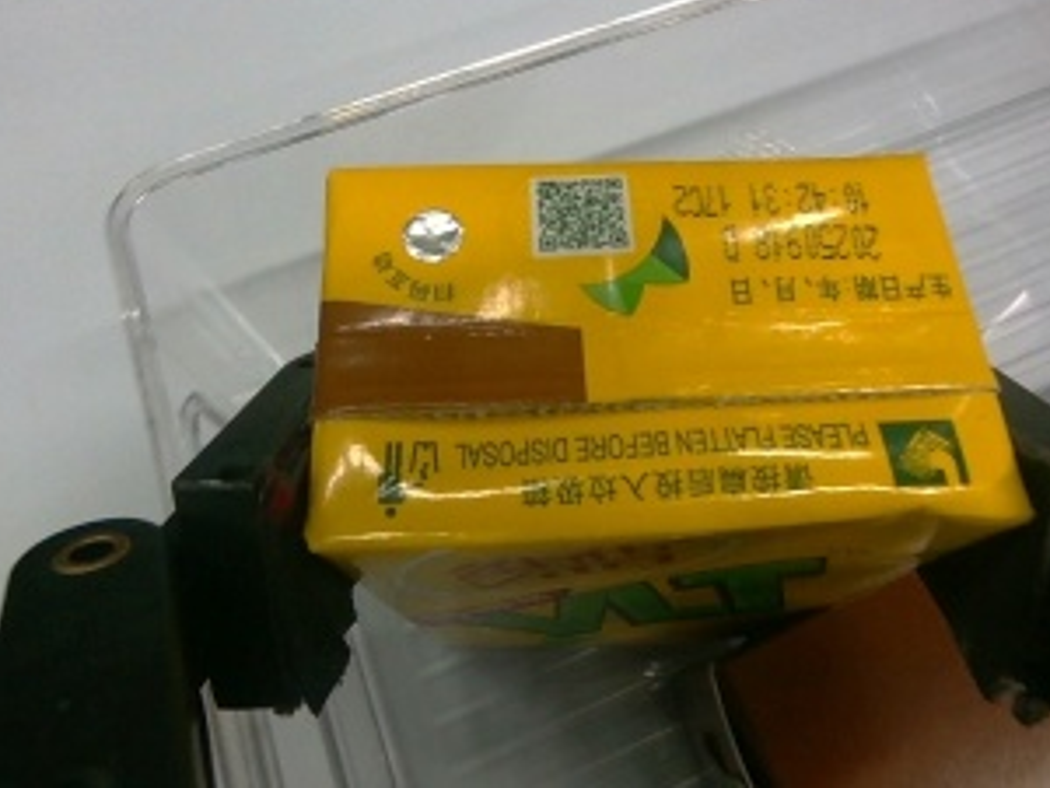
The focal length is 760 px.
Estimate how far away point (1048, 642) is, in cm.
7.2
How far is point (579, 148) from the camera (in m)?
0.227
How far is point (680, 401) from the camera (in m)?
0.071
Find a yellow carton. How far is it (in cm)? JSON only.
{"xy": [659, 436], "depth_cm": 7.0}
